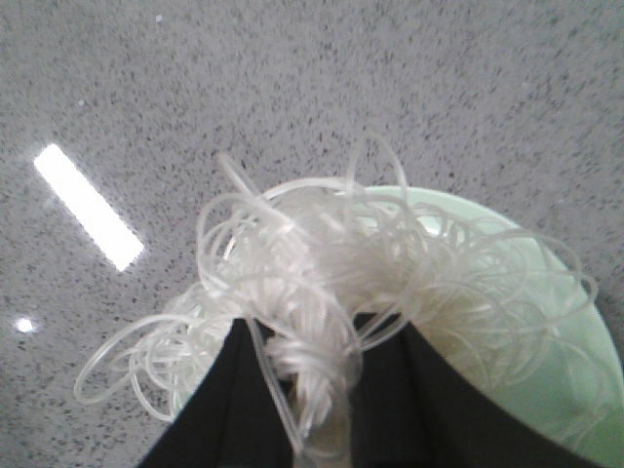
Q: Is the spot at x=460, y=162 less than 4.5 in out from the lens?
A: no
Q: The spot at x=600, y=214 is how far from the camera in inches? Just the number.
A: 8.6
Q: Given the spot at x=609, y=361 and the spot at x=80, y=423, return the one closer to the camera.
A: spot at x=609, y=361
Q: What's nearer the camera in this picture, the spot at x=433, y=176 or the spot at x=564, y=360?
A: spot at x=564, y=360
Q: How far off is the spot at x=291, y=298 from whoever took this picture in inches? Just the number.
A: 4.6
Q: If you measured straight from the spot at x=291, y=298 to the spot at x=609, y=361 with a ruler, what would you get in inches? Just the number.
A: 5.4
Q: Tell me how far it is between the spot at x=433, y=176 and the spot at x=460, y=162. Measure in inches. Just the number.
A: 0.6
